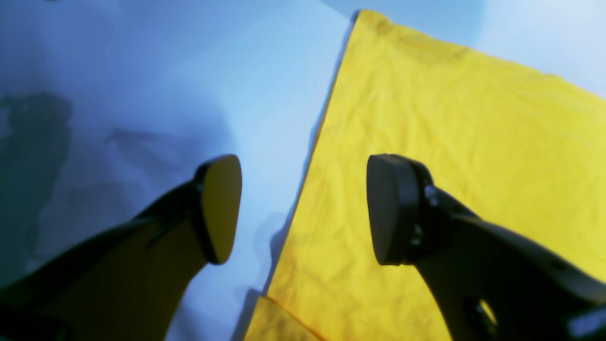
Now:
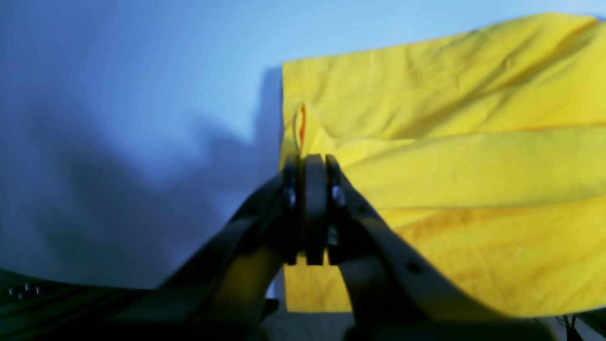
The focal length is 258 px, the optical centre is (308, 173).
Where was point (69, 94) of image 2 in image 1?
[25, 145]
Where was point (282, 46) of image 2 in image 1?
[282, 188]
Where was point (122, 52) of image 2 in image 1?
[112, 129]
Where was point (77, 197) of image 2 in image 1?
out of view
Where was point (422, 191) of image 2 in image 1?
out of view
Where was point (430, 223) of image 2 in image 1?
out of view
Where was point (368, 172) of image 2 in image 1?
out of view
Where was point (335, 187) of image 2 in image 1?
on the gripper
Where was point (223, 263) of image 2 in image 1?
on the gripper
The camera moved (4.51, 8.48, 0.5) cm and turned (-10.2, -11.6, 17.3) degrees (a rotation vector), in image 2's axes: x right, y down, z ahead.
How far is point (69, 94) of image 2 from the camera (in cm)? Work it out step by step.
In image 1: (25, 145)
Lens distortion: too large to triangulate
Depth by eye ≈ 27.2 cm
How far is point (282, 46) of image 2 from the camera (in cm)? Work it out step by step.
In image 1: (282, 188)
Lens distortion: small
Without the rotation = (282, 188) rotated by (10.2, 11.6, -17.3) degrees = (332, 142)
Parallax in y = 142 − 46 = 96 px
Pixels from centre = 142 − 173 = -31 px
Depth = (focal length × move down − pixels from centre × move ahead) ÷ parallax = (258 × 8.48 − (-31) × 0.5) ÷ 96 = (2187.84 − (-15.5)) ÷ 96 = 2203.34 ÷ 96 = 23.0 cm
